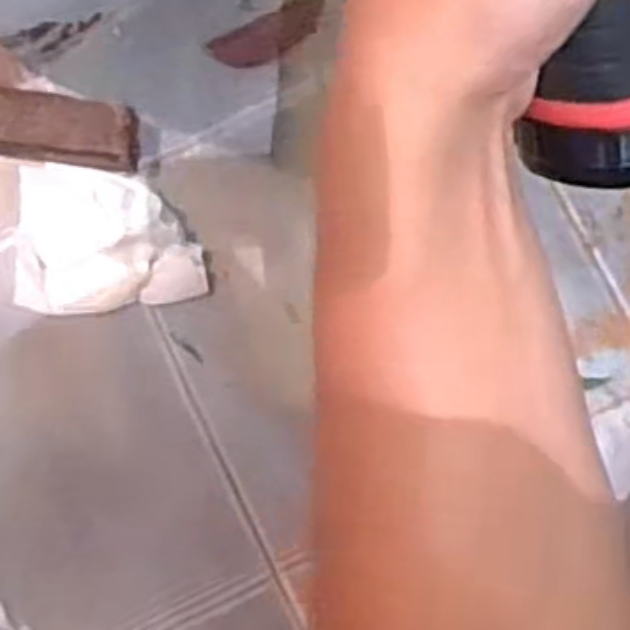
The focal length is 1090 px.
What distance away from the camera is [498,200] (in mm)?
296

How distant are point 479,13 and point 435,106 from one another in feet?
0.083

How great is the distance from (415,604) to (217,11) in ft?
2.022

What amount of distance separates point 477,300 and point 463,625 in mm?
88

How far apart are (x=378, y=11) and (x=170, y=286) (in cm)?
51.7

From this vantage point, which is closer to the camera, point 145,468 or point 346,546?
point 346,546

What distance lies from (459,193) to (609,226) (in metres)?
0.536

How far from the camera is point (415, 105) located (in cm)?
27.1

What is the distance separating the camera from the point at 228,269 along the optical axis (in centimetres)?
80.1

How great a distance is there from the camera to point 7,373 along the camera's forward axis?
71.3cm

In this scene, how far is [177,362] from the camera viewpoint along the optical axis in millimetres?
779

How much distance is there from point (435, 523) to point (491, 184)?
0.093 meters

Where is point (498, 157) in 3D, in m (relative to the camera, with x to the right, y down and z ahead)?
(0.050, -0.043, 0.295)

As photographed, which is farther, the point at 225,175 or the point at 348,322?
the point at 225,175

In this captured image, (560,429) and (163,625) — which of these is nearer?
(560,429)

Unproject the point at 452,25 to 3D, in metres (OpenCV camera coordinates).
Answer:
(0.034, -0.071, 0.263)

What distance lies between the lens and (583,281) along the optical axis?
0.780 m

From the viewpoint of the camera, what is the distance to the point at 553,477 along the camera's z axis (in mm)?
301

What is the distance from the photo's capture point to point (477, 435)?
30.0cm

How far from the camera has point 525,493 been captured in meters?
0.300

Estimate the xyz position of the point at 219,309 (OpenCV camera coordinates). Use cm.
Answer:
(-7.0, -0.4, 79.4)
